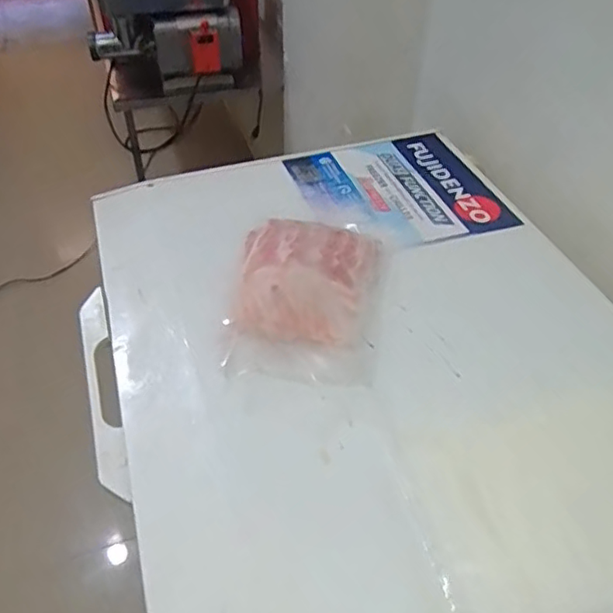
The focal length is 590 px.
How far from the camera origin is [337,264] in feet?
2.577

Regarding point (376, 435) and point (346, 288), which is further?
point (346, 288)

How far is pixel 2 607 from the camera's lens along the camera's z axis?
1876mm

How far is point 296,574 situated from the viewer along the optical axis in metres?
0.556

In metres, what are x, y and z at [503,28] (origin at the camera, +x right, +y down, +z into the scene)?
(0.401, -0.565, 1.206)

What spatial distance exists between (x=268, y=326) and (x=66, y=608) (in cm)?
163.5

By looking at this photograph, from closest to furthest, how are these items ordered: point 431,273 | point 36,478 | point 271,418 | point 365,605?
point 365,605, point 271,418, point 431,273, point 36,478

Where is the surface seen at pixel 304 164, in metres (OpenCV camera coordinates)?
(-0.003, -0.244, 1.024)

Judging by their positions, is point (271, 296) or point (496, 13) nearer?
point (271, 296)

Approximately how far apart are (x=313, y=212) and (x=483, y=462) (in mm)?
471

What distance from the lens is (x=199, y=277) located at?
83.1 cm

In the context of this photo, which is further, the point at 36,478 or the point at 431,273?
the point at 36,478

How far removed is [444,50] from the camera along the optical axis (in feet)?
4.096

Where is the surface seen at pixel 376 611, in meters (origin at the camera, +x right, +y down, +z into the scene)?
(0.062, 0.269, 0.525)

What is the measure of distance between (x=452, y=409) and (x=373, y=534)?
0.572 feet

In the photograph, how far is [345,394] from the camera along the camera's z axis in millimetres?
691

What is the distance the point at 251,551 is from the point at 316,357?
237 mm

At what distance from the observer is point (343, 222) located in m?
0.902

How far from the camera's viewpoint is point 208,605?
53.9cm

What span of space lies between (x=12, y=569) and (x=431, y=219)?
181.4 centimetres

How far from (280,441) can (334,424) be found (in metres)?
0.063

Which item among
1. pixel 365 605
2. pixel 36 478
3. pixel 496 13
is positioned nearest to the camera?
pixel 365 605

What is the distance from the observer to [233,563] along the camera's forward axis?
56.5cm
